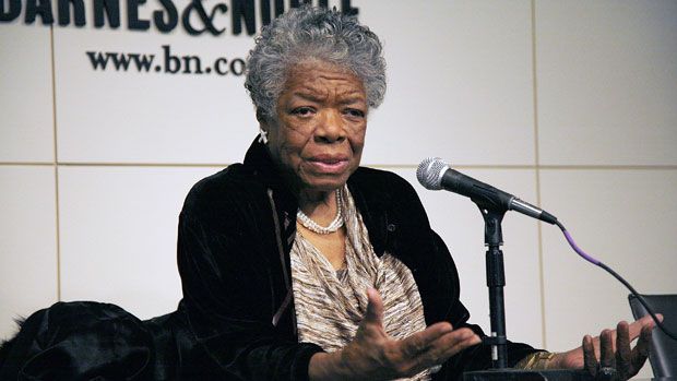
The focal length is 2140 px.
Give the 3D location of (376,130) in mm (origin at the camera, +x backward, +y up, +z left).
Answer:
(-8656, 243, -153)

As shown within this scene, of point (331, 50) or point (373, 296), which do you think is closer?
point (373, 296)

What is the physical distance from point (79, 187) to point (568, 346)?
2.48m

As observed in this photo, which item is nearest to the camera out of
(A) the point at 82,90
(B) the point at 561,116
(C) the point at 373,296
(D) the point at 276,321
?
(C) the point at 373,296

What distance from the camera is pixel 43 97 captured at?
25.3 ft

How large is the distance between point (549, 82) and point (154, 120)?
6.50 feet

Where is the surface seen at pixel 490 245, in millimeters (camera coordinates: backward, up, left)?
(-4312, -110, -308)

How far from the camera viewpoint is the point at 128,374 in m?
5.27

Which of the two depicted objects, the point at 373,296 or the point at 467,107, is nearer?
the point at 373,296

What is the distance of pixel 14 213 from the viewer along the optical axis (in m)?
7.66

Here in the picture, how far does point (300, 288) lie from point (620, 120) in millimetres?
4483

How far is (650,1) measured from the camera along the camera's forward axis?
31.4ft

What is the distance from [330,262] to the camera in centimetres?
536

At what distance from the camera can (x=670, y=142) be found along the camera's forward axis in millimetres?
9516

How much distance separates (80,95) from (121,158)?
0.30m

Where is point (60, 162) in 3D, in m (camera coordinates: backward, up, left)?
(-7.78, 0.10, 1.01)

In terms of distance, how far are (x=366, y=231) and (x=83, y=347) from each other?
2.61ft

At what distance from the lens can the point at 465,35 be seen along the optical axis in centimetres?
898

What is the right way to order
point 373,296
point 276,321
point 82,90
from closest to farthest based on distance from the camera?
point 373,296 < point 276,321 < point 82,90

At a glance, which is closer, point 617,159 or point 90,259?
point 90,259

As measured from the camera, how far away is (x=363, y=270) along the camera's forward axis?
5.39 m

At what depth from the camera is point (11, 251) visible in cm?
763

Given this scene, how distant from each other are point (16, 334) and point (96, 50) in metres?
2.37
